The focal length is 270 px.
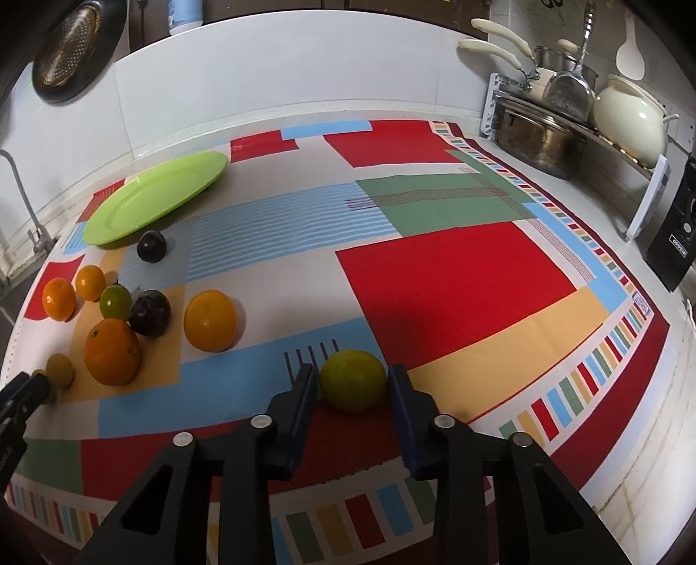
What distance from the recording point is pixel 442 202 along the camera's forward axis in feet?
0.793

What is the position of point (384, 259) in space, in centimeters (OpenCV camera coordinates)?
(2.3, -2.7, 18.3)

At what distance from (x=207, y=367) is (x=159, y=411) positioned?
3.9cm

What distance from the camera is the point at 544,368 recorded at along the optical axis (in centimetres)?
12.7

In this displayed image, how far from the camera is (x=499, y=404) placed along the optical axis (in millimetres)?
115

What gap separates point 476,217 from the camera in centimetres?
22.8

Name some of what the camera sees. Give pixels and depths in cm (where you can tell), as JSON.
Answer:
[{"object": "black appliance", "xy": [677, 230]}, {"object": "yellow-green fruit", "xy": [353, 380], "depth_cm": 10.6}, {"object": "cream kettle", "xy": [627, 117]}]

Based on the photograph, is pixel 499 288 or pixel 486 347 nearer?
pixel 486 347

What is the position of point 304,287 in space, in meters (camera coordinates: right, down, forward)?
(-0.030, -0.007, 0.165)

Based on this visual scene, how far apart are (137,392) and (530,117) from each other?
62.5 centimetres

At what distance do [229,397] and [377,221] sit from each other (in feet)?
0.557

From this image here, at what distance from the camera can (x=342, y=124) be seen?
15.23 inches

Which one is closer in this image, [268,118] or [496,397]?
[496,397]

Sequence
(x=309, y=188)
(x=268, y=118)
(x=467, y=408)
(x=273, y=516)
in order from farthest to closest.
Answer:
(x=268, y=118) → (x=309, y=188) → (x=467, y=408) → (x=273, y=516)

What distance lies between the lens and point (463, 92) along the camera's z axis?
403 mm

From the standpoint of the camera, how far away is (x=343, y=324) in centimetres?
14.8

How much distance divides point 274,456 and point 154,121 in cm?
49.8

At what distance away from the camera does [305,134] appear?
0.371 meters
